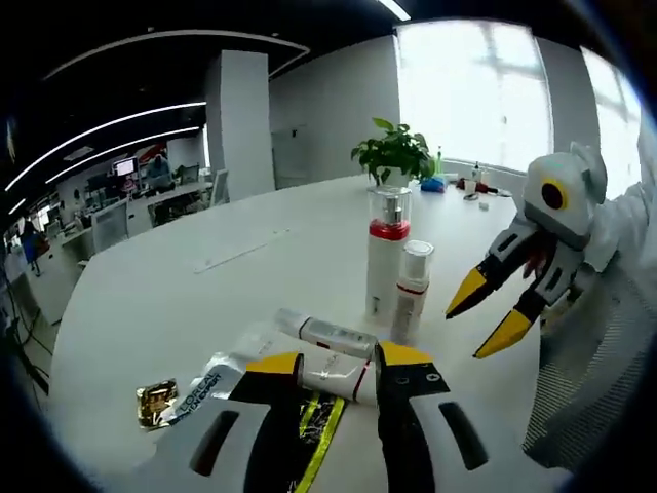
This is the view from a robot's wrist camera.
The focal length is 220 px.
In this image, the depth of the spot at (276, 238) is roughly 21in.
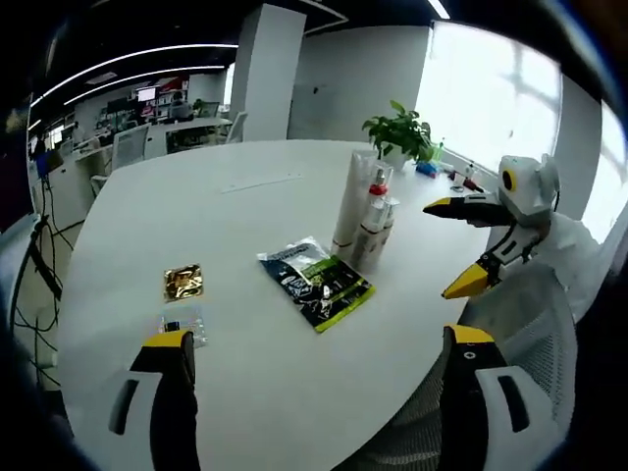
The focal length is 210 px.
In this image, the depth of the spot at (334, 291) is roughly 12in.
